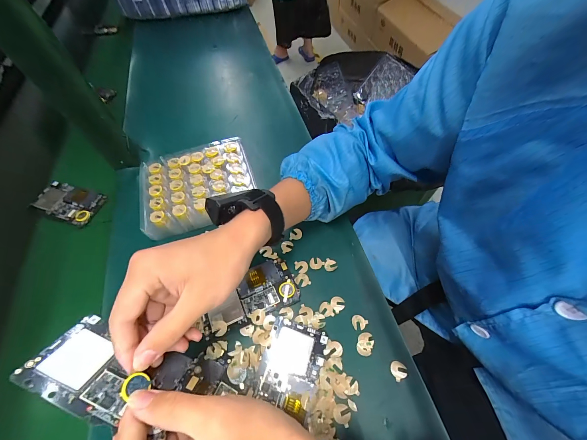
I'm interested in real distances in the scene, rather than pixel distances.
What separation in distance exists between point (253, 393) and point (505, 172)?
330 mm

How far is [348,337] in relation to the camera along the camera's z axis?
1.014 ft

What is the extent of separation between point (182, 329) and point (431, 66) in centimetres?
34.2

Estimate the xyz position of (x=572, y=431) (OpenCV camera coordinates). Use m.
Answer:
(0.255, 0.193, 0.236)

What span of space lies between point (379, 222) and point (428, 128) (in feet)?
0.985

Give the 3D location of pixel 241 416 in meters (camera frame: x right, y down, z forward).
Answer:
(-0.037, 0.140, 0.184)

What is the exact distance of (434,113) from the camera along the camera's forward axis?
0.257 m

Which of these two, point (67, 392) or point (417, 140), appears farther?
point (417, 140)

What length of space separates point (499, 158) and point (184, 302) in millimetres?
295

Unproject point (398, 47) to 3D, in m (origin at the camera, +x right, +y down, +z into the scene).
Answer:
(0.694, -1.147, 1.712)

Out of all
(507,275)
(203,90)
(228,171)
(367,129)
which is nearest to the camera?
(507,275)

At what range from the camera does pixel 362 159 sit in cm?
35.6

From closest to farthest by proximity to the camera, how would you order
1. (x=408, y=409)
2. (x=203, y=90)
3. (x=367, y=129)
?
(x=408, y=409) < (x=367, y=129) < (x=203, y=90)

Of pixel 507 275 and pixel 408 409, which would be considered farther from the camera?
pixel 408 409

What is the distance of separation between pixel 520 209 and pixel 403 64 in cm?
67.9

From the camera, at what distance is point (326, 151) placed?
1.124ft

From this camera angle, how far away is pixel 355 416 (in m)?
0.270

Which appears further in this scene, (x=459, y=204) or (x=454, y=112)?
(x=459, y=204)

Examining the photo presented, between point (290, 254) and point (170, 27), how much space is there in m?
0.836

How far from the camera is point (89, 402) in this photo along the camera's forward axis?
194 mm

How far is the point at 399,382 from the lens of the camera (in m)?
0.284

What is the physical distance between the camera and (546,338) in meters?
0.219

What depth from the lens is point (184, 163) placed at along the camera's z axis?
0.421 meters
